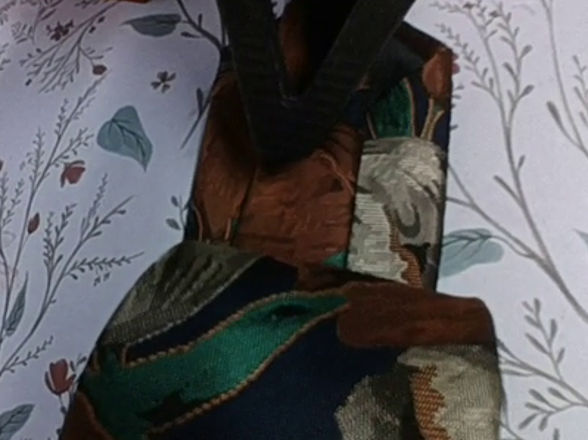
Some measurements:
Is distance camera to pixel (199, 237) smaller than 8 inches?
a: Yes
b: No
a
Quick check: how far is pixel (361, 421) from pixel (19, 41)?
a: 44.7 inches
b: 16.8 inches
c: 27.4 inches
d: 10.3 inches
d
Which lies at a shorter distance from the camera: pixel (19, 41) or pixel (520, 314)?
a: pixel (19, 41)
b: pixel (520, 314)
b
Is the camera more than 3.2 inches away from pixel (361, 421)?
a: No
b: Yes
a
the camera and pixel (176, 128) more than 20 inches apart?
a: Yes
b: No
b
